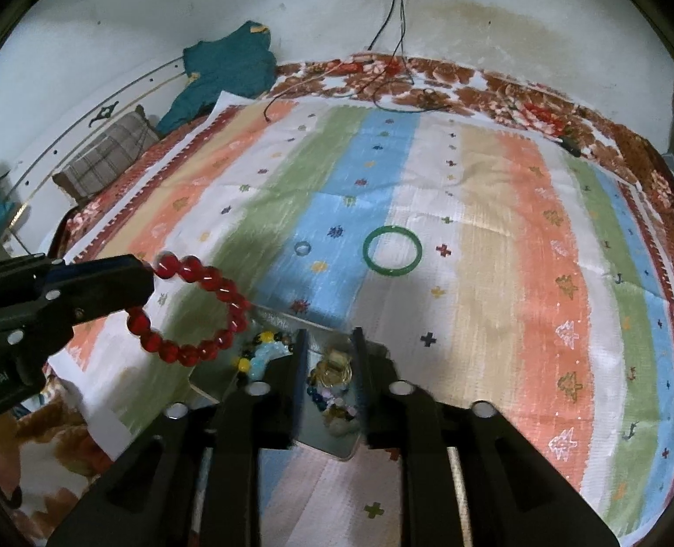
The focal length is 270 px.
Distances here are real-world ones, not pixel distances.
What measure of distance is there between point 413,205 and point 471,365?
0.232m

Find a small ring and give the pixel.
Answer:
(303, 248)

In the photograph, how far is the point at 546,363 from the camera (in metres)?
0.219

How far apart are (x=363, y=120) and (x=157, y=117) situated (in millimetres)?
857

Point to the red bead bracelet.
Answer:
(199, 311)

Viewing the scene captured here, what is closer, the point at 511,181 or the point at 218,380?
the point at 218,380

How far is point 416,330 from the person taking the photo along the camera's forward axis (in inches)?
10.46

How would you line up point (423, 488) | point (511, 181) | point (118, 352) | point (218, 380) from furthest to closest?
1. point (511, 181)
2. point (118, 352)
3. point (218, 380)
4. point (423, 488)

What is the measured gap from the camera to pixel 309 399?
234mm

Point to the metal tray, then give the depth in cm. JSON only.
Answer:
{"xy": [335, 443], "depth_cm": 20.5}

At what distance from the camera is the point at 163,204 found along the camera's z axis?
1.482 ft

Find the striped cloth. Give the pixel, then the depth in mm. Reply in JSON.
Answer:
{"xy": [532, 250], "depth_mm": 302}

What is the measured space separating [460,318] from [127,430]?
0.395 metres

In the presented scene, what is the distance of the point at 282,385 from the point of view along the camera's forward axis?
0.270 feet

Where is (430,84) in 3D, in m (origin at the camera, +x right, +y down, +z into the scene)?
(0.293, -0.587, 0.650)

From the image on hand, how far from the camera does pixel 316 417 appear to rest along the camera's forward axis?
22.2 centimetres

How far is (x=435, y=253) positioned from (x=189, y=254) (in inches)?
13.41

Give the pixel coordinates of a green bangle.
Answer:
[393, 250]

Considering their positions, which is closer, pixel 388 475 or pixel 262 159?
pixel 388 475

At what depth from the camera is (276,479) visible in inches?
7.05

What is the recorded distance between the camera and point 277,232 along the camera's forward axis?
0.364 metres

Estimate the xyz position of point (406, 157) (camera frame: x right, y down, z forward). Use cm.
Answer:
(12.6, -21.0, 44.6)
